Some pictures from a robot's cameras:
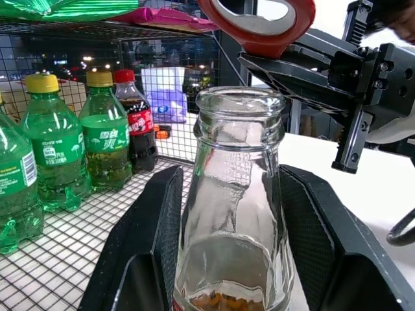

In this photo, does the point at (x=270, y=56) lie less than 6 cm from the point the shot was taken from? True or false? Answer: false
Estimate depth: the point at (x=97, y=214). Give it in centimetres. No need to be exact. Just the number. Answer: 31
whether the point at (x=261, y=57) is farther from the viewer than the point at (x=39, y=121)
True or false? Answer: false
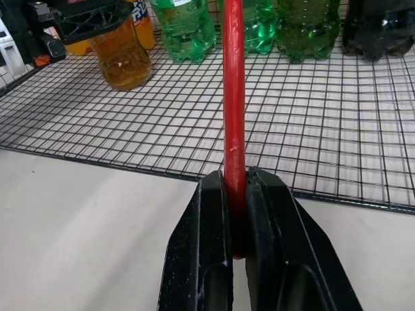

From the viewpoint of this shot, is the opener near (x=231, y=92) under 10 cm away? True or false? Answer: true
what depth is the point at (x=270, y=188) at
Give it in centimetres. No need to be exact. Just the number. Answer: 8
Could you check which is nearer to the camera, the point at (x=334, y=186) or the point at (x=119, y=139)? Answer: point at (x=334, y=186)
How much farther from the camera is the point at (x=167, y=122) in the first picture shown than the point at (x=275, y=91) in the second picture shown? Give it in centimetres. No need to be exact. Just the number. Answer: 42
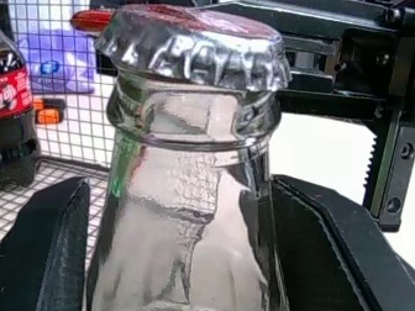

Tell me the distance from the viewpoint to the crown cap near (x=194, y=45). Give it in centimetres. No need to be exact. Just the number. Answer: 8
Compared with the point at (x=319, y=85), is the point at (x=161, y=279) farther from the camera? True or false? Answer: false
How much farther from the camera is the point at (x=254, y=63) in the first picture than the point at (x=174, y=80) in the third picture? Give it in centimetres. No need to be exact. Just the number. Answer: 5
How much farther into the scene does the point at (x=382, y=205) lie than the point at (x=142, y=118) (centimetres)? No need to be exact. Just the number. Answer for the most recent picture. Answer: 7
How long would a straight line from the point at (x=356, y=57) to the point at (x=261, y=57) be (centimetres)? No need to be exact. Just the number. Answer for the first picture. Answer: 6
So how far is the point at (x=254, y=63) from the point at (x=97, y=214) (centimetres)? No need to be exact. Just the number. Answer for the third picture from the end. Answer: 27
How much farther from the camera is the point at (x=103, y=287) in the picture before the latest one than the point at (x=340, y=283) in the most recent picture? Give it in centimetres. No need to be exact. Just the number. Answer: 7
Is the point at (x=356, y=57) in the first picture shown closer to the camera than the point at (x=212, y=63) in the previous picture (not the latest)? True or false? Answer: true
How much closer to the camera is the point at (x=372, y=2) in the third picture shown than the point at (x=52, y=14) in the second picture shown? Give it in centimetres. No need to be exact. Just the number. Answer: 3
